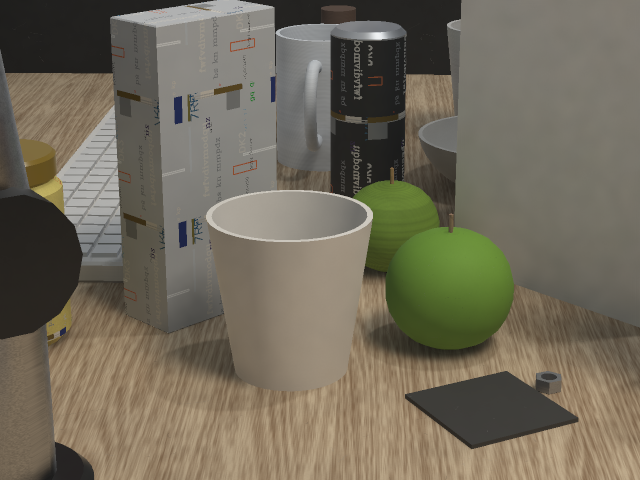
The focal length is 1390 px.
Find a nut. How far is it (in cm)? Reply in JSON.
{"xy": [548, 382], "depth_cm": 71.6}
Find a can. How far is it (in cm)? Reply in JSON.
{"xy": [366, 104], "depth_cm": 95.6}
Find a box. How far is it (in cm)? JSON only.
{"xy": [188, 145], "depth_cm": 77.1}
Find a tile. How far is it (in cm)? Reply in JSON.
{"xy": [490, 409], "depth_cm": 69.6}
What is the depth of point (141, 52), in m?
0.750
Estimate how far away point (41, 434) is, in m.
0.552
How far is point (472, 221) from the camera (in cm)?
88.3
